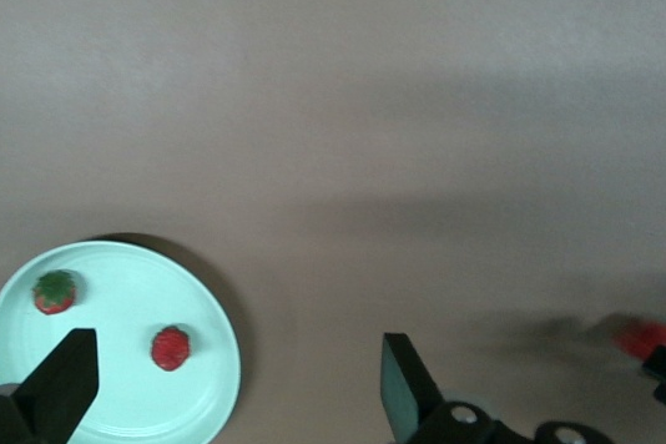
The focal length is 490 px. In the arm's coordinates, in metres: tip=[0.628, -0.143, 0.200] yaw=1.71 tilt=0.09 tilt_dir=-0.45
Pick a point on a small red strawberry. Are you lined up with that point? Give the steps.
Small red strawberry: at (171, 343)
Spot straight below the gripper: (271, 215)
Offset right in the image ≈ -0.077 m
Offset up in the image ≈ -0.094 m
Image right, in the arm's axes = (cos(yaw), sin(yaw)) = (cos(1.71), sin(1.71)) = (-0.139, 0.990)
Image up, in the arm's axes = (-sin(yaw), cos(yaw)) = (-0.990, -0.139)
Move = offset right · image right + offset up · image up = -0.077 · (-0.139, 0.990) + (-0.094) · (-0.990, -0.139) = (0.104, -0.063) m
New position = tip + move = (0.628, -0.143) + (0.104, -0.063) = (0.732, -0.206) m
Distance to move = √(0.104² + (-0.063)²) = 0.122 m
Lined up (within 0.02 m)? 0.122 ≥ 0.02, so no
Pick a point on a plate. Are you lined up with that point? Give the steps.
Plate: at (151, 415)
Spot straight below the gripper: (271, 215)
Offset right in the image ≈ -0.104 m
Offset up in the image ≈ -0.171 m
Image right, in the arm's axes = (cos(yaw), sin(yaw)) = (cos(1.71), sin(1.71)) = (-0.139, 0.990)
Image up, in the arm's axes = (-sin(yaw), cos(yaw)) = (-0.990, -0.139)
Move = offset right · image right + offset up · image up = -0.104 · (-0.139, 0.990) + (-0.171) · (-0.990, -0.139) = (0.184, -0.079) m
New position = tip + move = (0.628, -0.143) + (0.184, -0.079) = (0.812, -0.222) m
Distance to move = √(0.184² + (-0.079)²) = 0.200 m
Lined up (within 0.02 m)? 0.200 ≥ 0.02, so no
